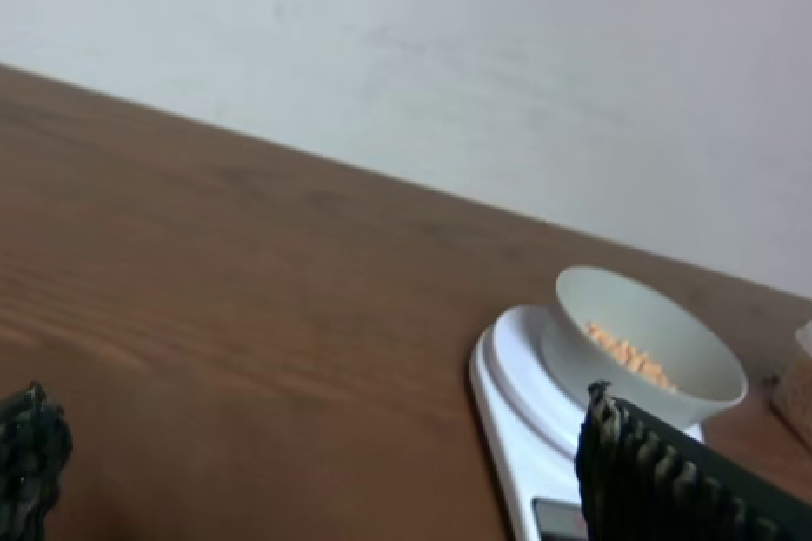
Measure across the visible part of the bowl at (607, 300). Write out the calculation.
Real size ≈ 11.6 cm
Edge pixels: (548, 325), (746, 379)
Apparent size = sqrt((746 - 548)^2 + (379 - 325)^2) = 205 px
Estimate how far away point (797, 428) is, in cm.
45.1
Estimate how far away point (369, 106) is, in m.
0.59
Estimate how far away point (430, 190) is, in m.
0.64
